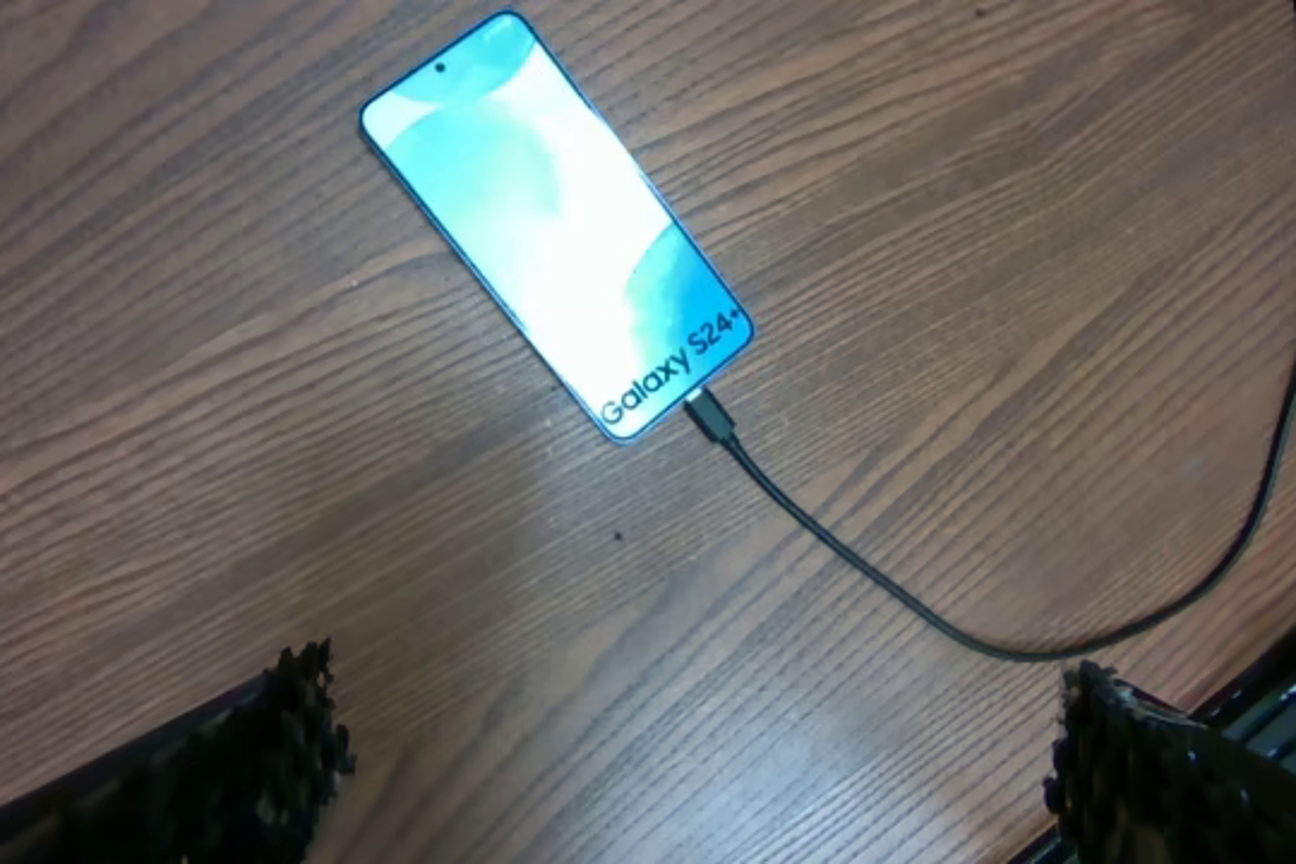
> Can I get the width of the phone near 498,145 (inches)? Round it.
about 3 in
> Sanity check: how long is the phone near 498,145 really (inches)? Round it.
about 6 in
